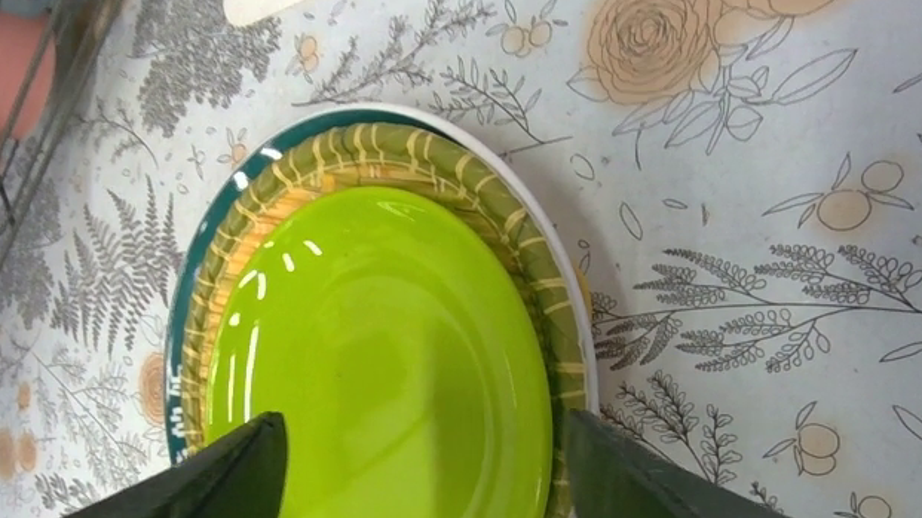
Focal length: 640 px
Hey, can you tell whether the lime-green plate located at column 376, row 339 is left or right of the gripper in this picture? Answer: left
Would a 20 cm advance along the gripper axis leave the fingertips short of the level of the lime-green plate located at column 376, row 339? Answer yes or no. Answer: no
